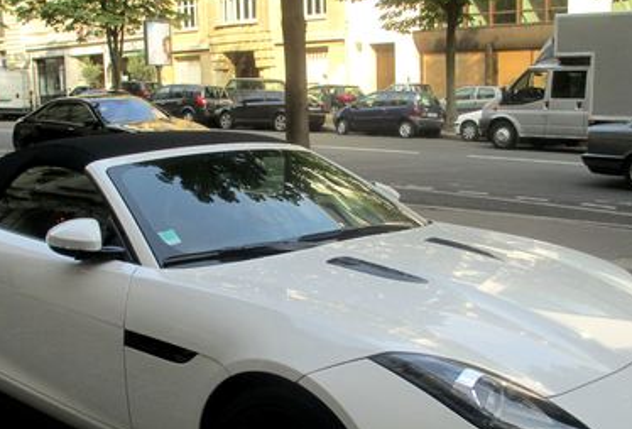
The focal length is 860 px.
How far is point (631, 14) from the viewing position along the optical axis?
18081 millimetres

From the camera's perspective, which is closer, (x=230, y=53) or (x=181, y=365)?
(x=181, y=365)

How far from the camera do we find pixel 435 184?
1450 cm

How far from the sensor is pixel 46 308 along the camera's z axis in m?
3.50

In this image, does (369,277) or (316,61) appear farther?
(316,61)

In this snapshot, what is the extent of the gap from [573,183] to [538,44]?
22.9 m

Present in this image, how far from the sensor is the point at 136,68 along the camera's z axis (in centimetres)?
4802

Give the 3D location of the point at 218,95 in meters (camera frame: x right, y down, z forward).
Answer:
(-3.49, -4.29, 31.09)

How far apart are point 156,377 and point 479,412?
1.19 m

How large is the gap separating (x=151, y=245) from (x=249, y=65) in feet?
145

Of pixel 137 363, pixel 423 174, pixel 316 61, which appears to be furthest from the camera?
pixel 316 61

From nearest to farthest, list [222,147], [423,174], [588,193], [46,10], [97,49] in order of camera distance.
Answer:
[222,147] < [588,193] < [423,174] < [46,10] < [97,49]

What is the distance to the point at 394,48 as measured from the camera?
4105 centimetres

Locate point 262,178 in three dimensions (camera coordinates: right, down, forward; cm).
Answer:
(-23, -16, 377)

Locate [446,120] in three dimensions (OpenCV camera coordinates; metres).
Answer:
(4.29, -3.07, 28.08)

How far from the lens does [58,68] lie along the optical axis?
5649cm

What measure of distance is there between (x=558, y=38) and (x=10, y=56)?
49450 mm

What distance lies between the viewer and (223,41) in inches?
1842

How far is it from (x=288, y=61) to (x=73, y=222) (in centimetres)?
662

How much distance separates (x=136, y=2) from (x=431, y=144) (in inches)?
678

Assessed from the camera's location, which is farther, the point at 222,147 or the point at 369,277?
the point at 222,147

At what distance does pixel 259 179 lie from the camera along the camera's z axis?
3750 millimetres

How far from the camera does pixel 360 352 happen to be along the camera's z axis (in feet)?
8.19
